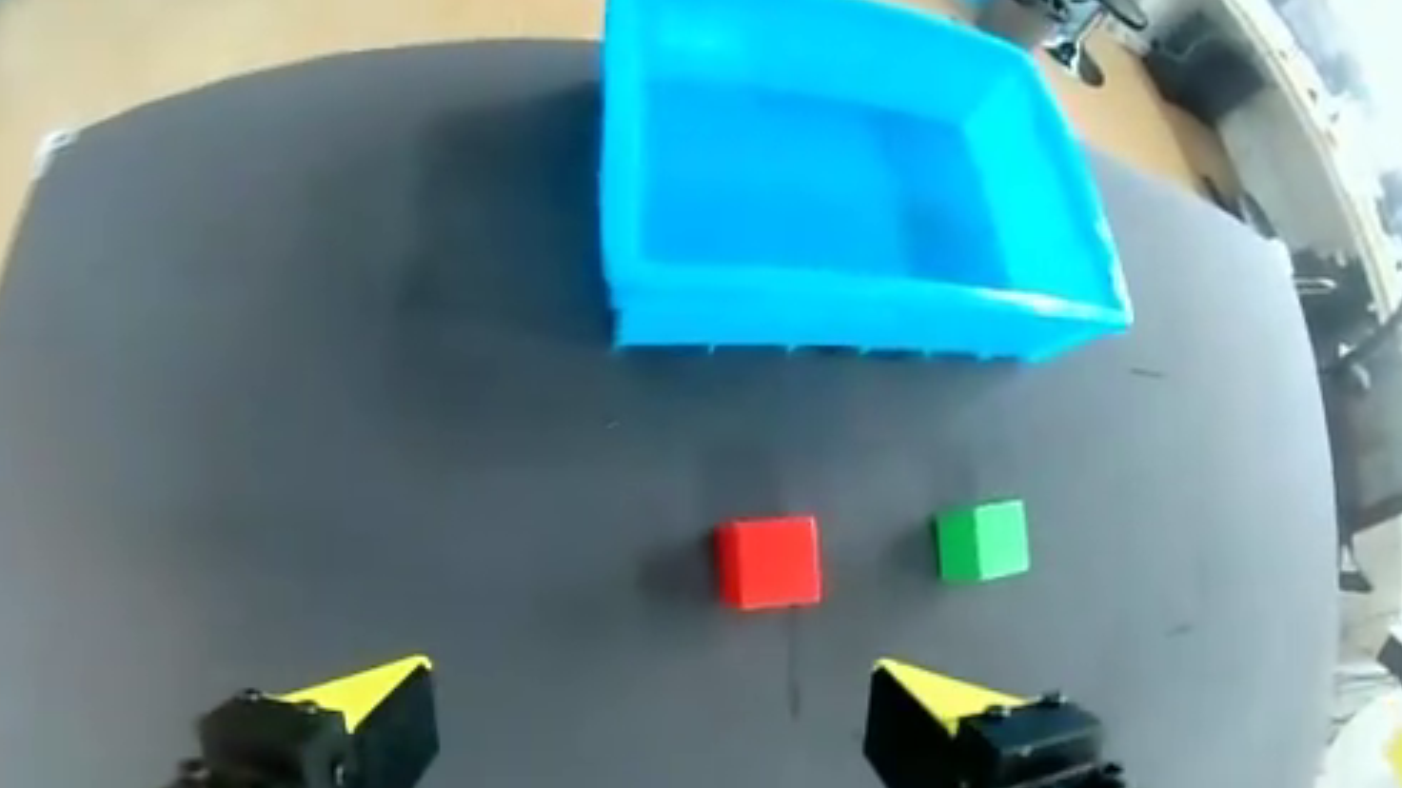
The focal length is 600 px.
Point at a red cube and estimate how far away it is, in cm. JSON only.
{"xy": [766, 552], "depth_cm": 20.2}
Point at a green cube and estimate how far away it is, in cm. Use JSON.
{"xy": [980, 538], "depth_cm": 21.1}
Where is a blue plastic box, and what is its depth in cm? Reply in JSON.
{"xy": [840, 167], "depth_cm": 26.7}
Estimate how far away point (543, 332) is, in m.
0.238
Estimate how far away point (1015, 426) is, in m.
0.255
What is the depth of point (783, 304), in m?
0.194
